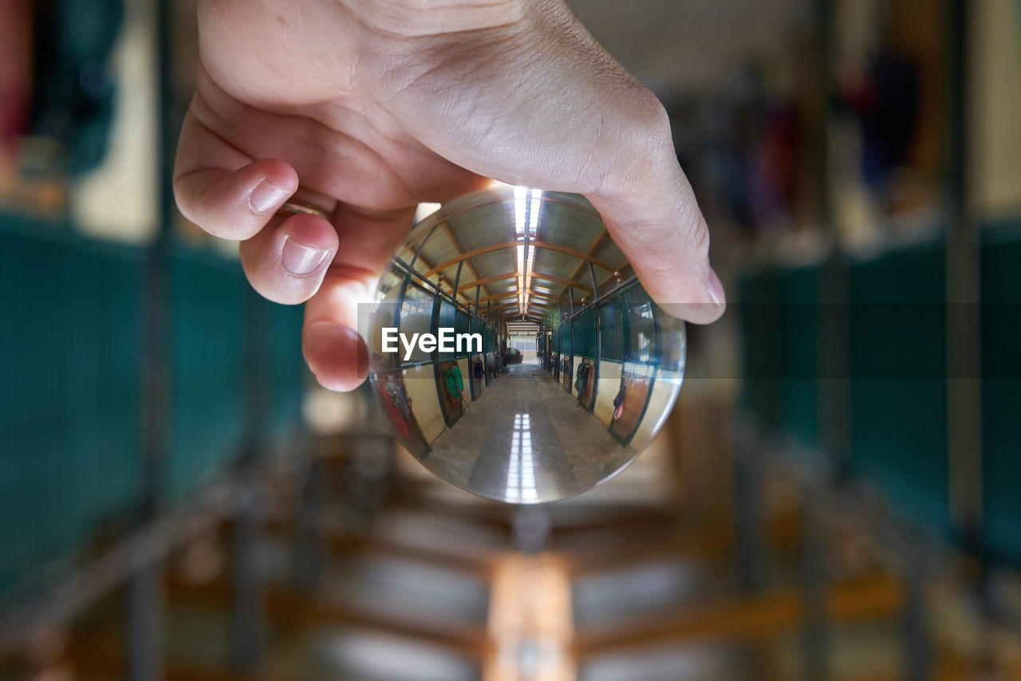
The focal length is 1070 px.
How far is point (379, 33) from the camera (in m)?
0.27
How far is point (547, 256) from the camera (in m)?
0.27
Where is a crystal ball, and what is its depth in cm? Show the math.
Pixel: (518, 346)
Edges: (421, 221), (620, 469)
Size in the image = √((620 - 421)² + (469 - 221)²) = 318 px
Real size ≈ 8.0 cm
Distance = focal length × real size / size in the image = 1070 × 8.0 / 318 = 26.9 cm
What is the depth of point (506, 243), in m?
0.27
